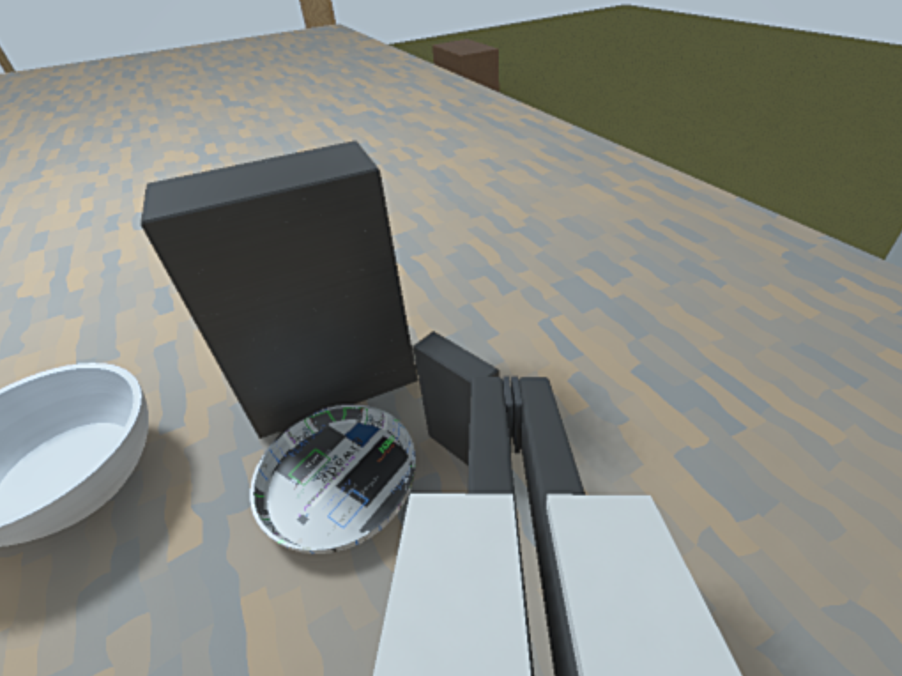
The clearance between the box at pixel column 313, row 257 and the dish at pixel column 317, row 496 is 0.2 in.
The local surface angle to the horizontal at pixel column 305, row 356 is 90°.
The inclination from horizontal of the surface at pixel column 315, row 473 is 0°.
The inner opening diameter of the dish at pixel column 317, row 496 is 2.6 in.
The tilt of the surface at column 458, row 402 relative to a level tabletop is 90°.
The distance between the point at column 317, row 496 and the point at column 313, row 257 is 4.0 in.
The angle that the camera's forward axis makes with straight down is 48°.
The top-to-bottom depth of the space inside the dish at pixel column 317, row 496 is 0.3 in.
